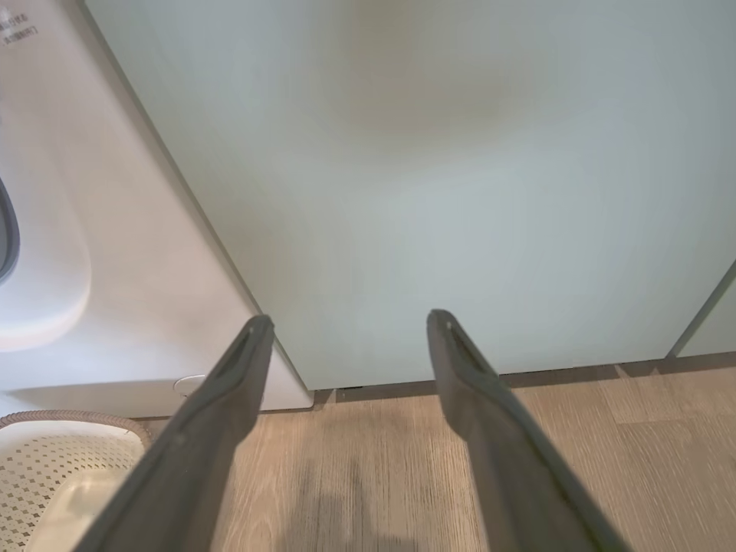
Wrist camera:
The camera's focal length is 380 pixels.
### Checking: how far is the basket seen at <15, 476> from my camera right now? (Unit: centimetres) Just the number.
45.5

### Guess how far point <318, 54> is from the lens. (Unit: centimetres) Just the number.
19.4

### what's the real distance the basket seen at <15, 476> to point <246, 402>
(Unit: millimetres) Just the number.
625

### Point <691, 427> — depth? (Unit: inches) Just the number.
18.0

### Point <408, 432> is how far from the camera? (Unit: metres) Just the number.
0.496

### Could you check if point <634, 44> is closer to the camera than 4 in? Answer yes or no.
no

